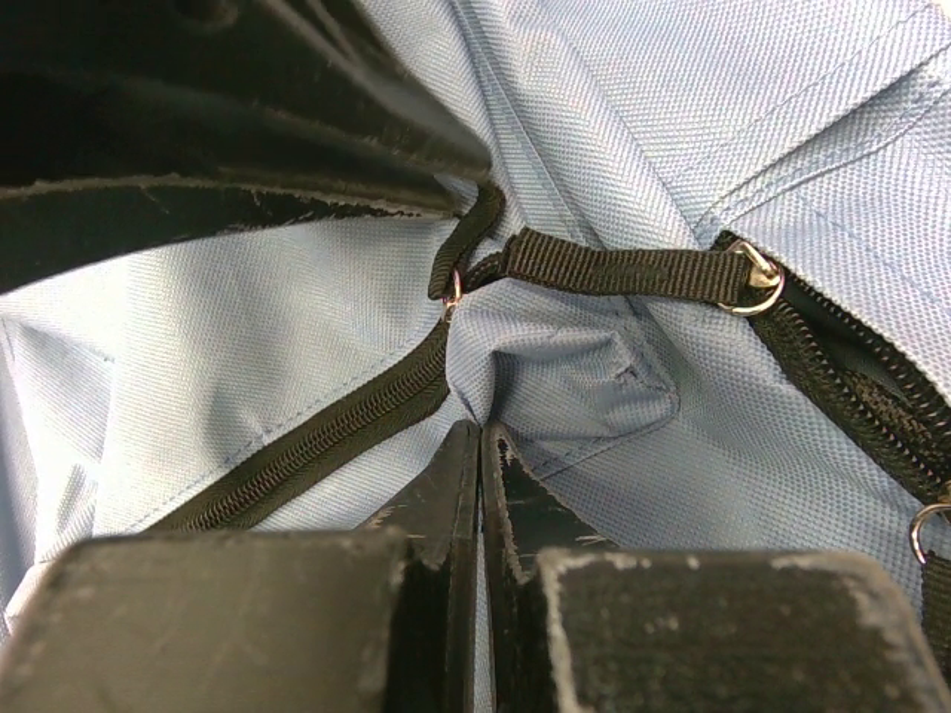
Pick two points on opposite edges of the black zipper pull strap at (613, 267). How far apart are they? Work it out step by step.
True size ≈ 4.9 cm
Opposite edges: (501, 254), (749, 283)
Size in pixels = √((749 - 501)² + (283 - 254)²) = 250 px
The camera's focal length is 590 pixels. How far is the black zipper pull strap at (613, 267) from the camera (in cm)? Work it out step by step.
Depth = focal length × true size / size in pixels = 590 × 4.9 / 250 = 11.6 cm
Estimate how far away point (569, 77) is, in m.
0.125
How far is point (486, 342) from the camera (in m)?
0.132
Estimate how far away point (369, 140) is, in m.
0.106
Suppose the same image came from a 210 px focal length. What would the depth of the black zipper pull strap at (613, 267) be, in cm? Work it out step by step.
Depth = focal length × true size / size in pixels = 210 × 4.9 / 250 = 4.1 cm
